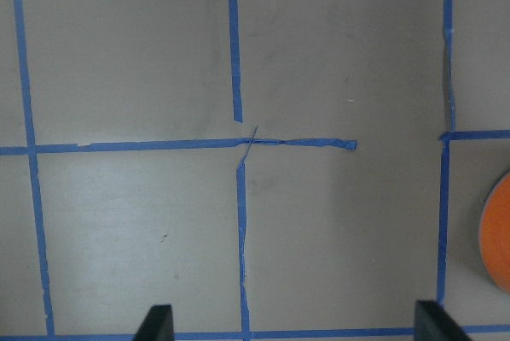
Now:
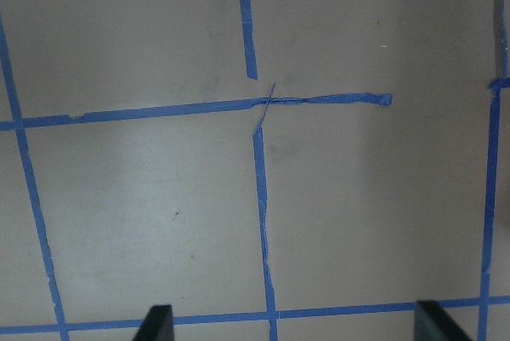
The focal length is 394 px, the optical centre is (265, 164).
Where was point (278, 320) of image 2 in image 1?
[251, 340]
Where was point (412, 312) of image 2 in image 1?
[375, 337]
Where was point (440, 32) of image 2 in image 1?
[398, 91]
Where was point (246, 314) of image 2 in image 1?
[222, 333]
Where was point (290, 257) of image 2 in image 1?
[264, 281]
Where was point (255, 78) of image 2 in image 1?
[240, 121]
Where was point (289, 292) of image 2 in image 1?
[262, 314]
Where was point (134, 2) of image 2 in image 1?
[142, 53]
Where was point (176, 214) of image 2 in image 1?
[165, 236]
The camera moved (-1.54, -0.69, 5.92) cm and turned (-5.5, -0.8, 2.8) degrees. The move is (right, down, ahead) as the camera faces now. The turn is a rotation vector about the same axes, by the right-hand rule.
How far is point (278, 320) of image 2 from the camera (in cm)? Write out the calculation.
Same point in image 1: (251, 340)
Lens distortion: small
With the camera's turn undone = (251, 340) rotated by (5.5, 0.8, -2.8) degrees = (264, 297)
Disparity in y = 297 − 320 = -23 px
Pixels from centre = 297 − 164 = 133 px
Depth = (focal length × move down − pixels from centre × move ahead) / disparity = (394 × (-0.69) − 133 × 5.92) / (-23) = (-271.86 − 787.36) / (-23) = -1059.22 / (-23) = 46.1 cm
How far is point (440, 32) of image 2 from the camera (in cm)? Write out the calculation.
Same point in image 1: (398, 91)
Lens distortion: small
With the camera's turn undone = (398, 91) rotated by (5.5, 0.8, -2.8) degrees = (403, 44)
Disparity in x = 403 − 440 = -37 px
Pixels from centre = 403 − 265 = 138 px
Depth = (focal length × move right − pixels from centre × move ahead) / disparity = (394 × (-1.54) − 138 × 5.92) / (-37) = (-606.76 − 816.96) / (-37) = -1423.72 / (-37) = 38.5 cm
